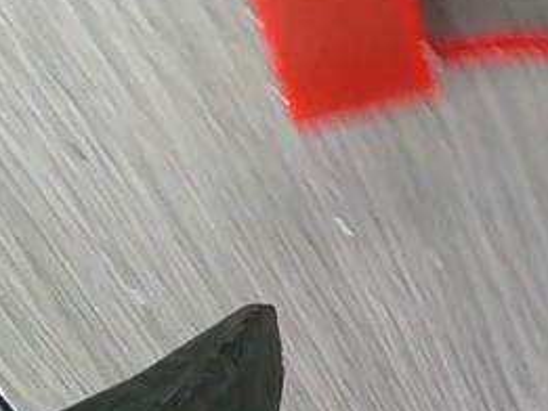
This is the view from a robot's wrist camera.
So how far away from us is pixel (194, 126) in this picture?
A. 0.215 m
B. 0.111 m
A
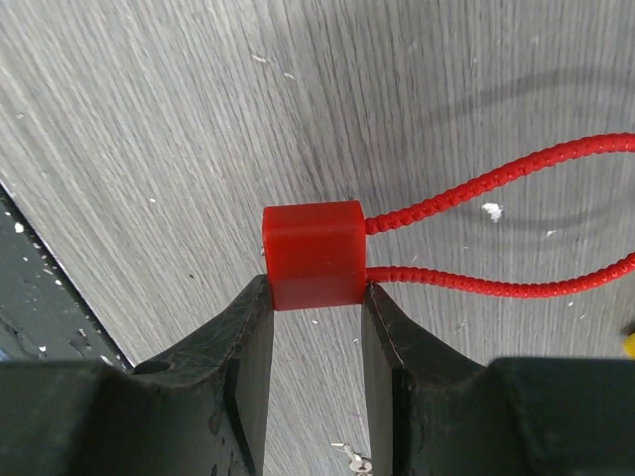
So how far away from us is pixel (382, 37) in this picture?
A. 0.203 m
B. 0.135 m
B
